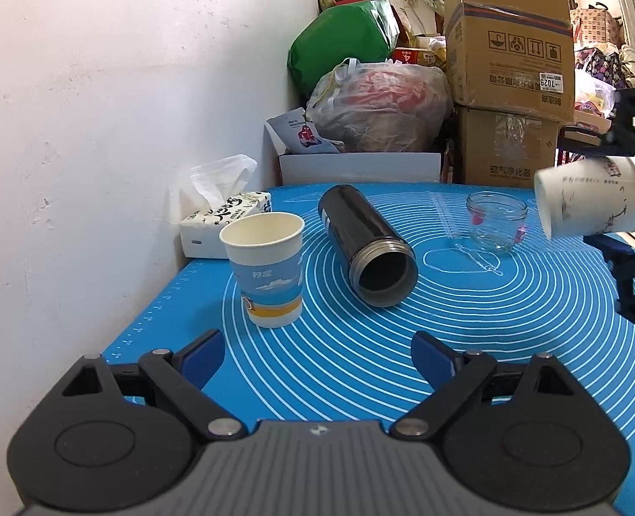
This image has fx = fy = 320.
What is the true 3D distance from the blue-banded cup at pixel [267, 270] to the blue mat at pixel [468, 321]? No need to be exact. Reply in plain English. About 181 mm apart.
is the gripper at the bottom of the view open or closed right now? open
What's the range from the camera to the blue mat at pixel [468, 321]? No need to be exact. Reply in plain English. Depth: 259 mm.
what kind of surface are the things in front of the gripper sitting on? a blue mat with white circular lines
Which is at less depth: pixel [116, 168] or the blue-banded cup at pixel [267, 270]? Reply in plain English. The blue-banded cup at pixel [267, 270], by the look of it.
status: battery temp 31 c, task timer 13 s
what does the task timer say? the task timer says 13 s.
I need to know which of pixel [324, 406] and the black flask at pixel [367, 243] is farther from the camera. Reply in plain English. Farther: the black flask at pixel [367, 243]
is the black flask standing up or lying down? lying on its side
